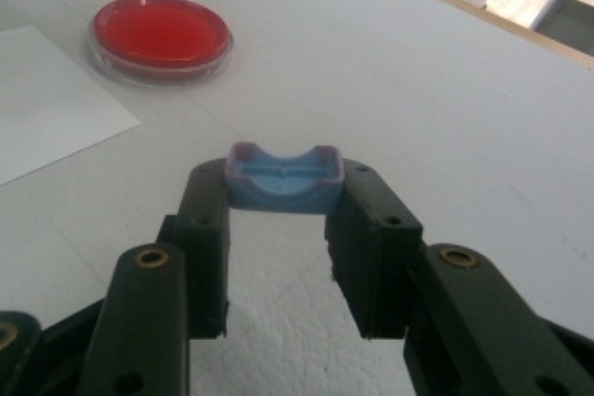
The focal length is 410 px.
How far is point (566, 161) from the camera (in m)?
0.232
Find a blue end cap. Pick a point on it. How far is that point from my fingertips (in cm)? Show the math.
Where the fingertips would meet: pixel (275, 193), depth ≈ 11.2 cm
Blue end cap: pixel (274, 183), depth ≈ 8.1 cm
Forward = object depth - fingertip depth = 8.1 - 11.2 = -3.1 cm
Right of the fingertips ≈ -0.3 cm
Down from the fingertips ≈ -0.4 cm
Total distance = sqrt(forward^2 + right^2 + down^2) = sqrt((-3.1)^2 + (-0.3)^2 + (-0.4)^2) = 3.1 cm
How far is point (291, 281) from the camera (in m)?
0.149
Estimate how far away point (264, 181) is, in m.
0.081
